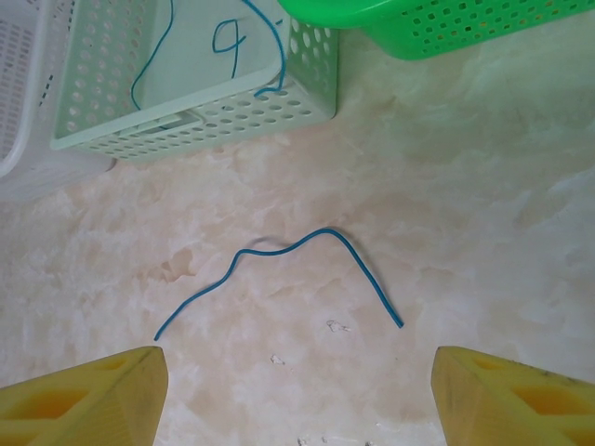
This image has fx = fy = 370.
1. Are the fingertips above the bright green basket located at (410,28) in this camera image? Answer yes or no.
No
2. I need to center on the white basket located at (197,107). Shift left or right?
Left
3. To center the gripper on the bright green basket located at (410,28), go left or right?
Right
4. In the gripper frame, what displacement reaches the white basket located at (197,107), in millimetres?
63 millimetres to the left, then 41 millimetres up, then 170 millimetres forward
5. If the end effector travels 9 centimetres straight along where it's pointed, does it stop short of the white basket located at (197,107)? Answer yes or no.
Yes
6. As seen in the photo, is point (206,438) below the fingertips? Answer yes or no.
Yes
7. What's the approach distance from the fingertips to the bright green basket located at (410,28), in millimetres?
151 millimetres
